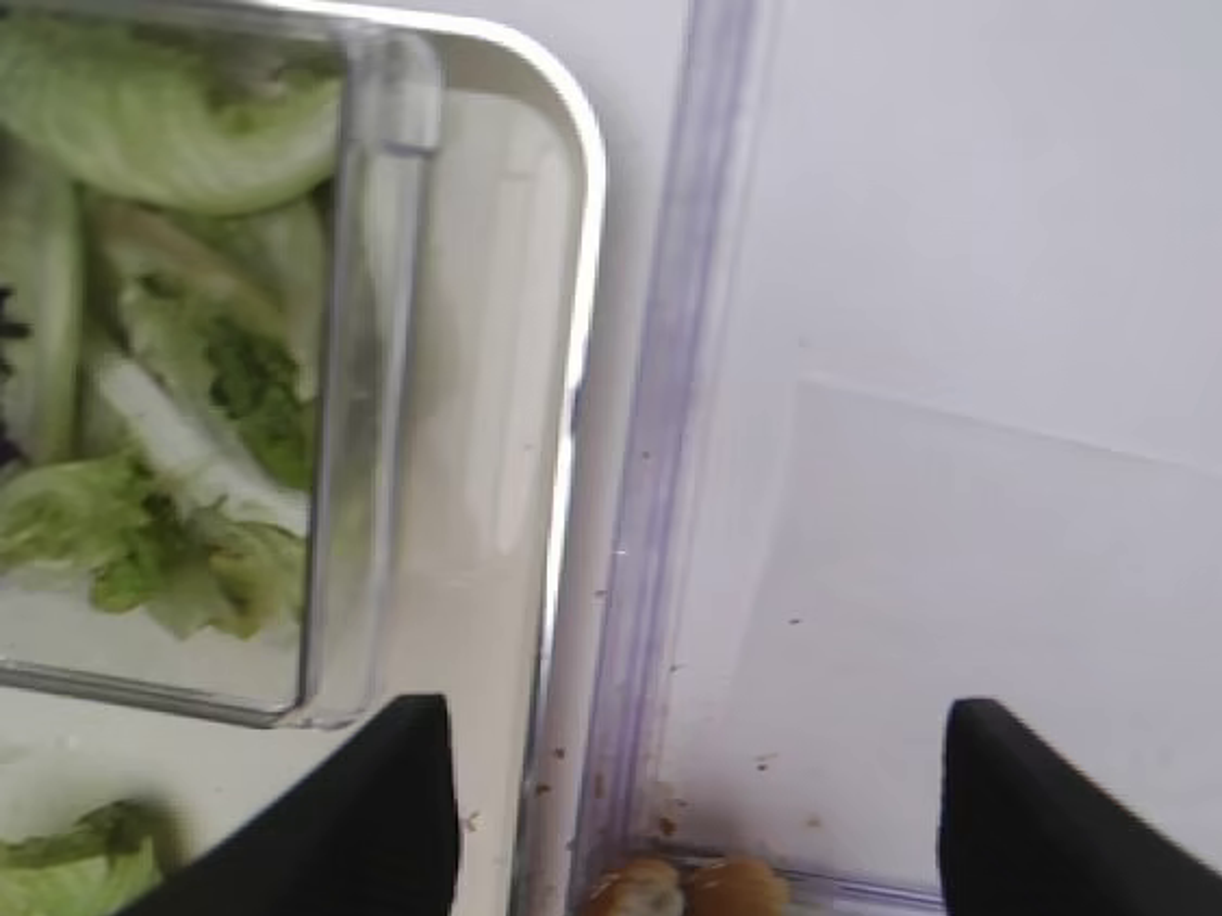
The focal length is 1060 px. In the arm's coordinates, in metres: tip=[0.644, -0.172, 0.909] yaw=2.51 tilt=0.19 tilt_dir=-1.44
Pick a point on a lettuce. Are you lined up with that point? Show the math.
Lettuce: at (133, 109)
Going straight down, the gripper lands at: (770, 492)
Gap right in the image ≈ -0.126 m
Gap up in the image ≈ 0.081 m
Image right, in the arm's axes = (cos(yaw), sin(yaw)) = (cos(2.51), sin(2.51)) = (-0.807, 0.590)
Image up, in the arm's axes = (-sin(yaw), cos(yaw)) = (-0.590, -0.807)
Move = gap right × image right + gap up × image up = -0.126 × (-0.807, 0.590) + 0.081 × (-0.590, -0.807) = (0.054, -0.140) m
Target = tip + move = (0.644, -0.172) + (0.054, -0.140) = (0.698, -0.312) m
Length of the move = √(0.054² + (-0.140)²) = 0.150 m
Lined up (within 0.02 m)? 0.150 ≥ 0.02, so no
